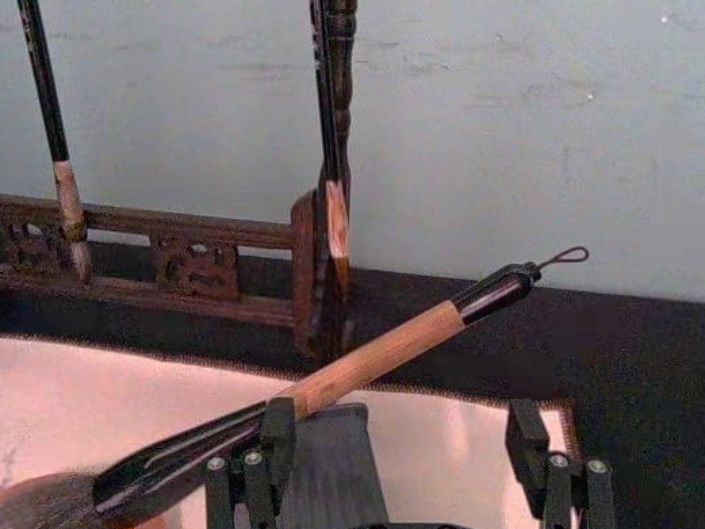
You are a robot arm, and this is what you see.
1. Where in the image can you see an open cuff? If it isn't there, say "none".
none
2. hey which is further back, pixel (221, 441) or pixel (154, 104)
The farther one is pixel (154, 104).
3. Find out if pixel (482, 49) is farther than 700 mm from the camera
No.
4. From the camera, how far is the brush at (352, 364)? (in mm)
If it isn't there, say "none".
I'd estimate 212 mm.
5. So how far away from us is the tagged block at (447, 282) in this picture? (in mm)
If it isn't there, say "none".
none
